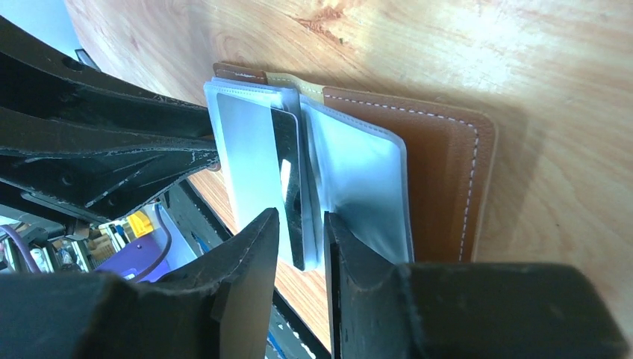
How far away from the viewer does the spot at pixel x=416, y=66 sit?
A) 9 centimetres
B) 5 centimetres
C) 25 centimetres
D) 15 centimetres
Answer: A) 9 centimetres
How far away from the viewer does the spot at pixel x=541, y=147 sit?
A) 7 centimetres
B) 13 centimetres
Answer: A) 7 centimetres
How far away from the viewer does the spot at pixel x=283, y=264 sit?
A) 22 centimetres
B) 32 centimetres
C) 16 centimetres
Answer: A) 22 centimetres
How far away from the viewer does the spot at pixel x=173, y=196 sit?
A) 42 centimetres
B) 17 centimetres
C) 27 centimetres
Answer: A) 42 centimetres
